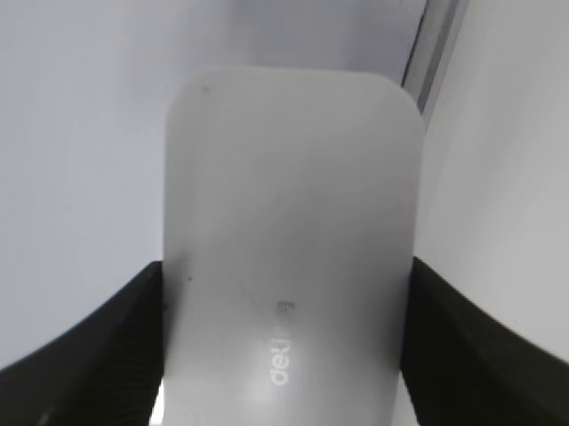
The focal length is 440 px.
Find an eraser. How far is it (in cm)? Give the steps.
Location: (293, 223)
Endpoints: (165, 245), (412, 250)
Span in the image = sqrt((412 - 165)^2 + (250 - 245)^2) = 247 px
Physical span: about 5.9 cm
Depth = focal length * physical span / span in the image = 440 * 5.9 / 247 = 10.5 cm
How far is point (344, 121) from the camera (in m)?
0.099
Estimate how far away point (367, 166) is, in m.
0.101
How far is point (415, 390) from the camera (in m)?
0.102
